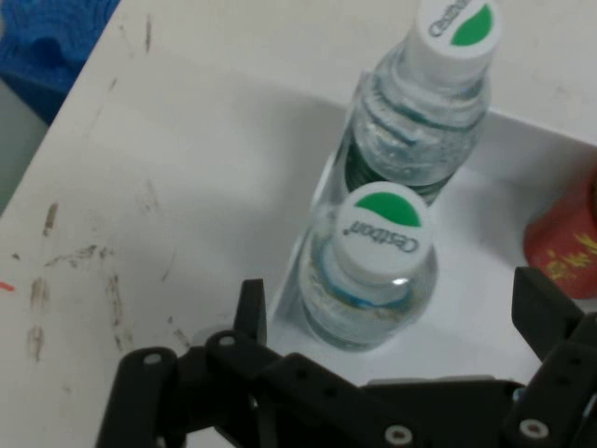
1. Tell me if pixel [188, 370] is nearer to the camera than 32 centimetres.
Yes.
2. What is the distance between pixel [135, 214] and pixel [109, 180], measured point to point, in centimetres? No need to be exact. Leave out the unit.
3
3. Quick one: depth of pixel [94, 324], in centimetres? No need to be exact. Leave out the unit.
36
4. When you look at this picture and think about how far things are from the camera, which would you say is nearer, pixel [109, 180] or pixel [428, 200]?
pixel [428, 200]
